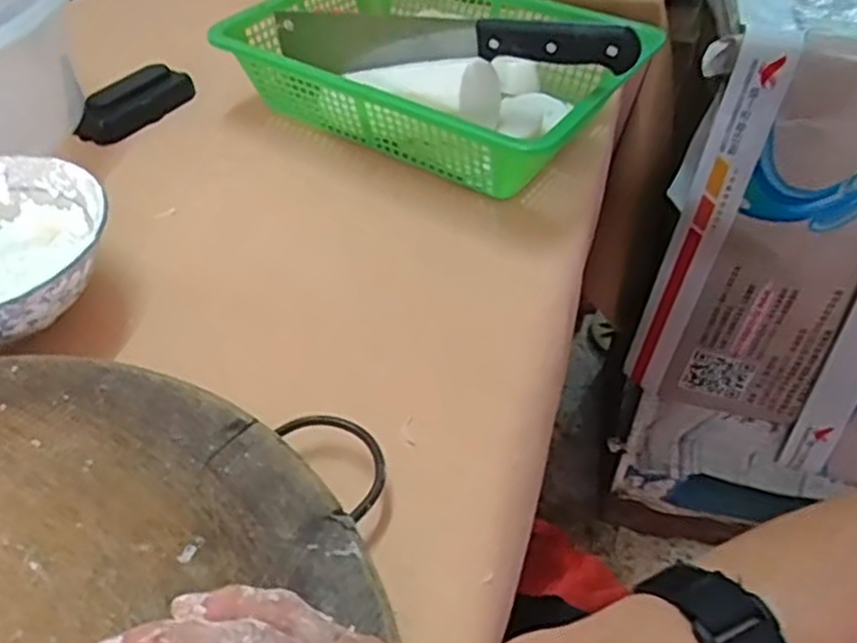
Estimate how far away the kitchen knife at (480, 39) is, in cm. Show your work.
Edges: (278, 41), (639, 53)
Actual size parallel to the image plane ≈ 26.7 cm
Apparent size = √((639 − 278)² + (53 − 41)²) = 361 px
Focal length ≈ 770 px
Distance from the camera = focal length × actual size / apparent size = 770 × 26.7 / 361 = 57.0 cm
